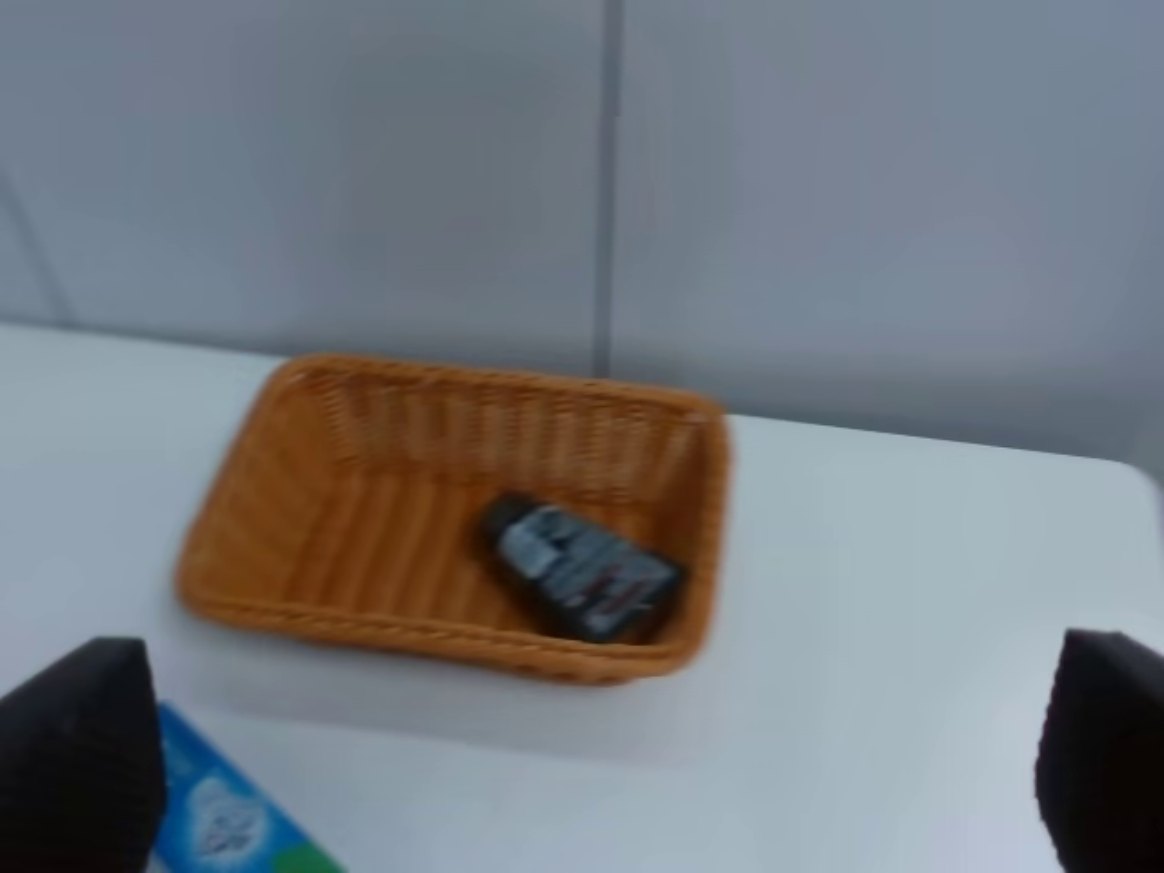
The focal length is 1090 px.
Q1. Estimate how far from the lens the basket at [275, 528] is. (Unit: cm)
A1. approximately 67.5 cm

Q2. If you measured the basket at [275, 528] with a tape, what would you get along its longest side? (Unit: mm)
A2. approximately 292 mm

